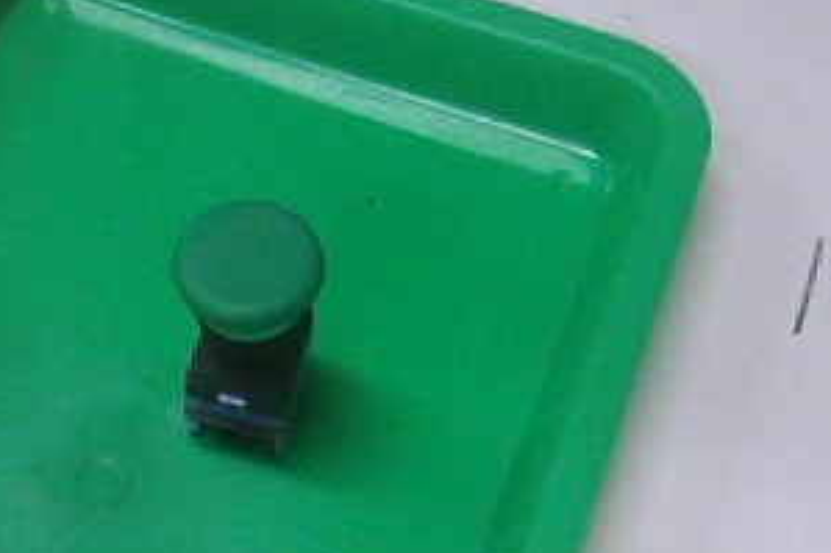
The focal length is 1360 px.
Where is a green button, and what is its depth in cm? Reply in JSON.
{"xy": [248, 262], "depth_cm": 33.6}
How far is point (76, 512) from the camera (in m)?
0.386
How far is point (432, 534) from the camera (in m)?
0.383
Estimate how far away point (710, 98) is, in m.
0.461
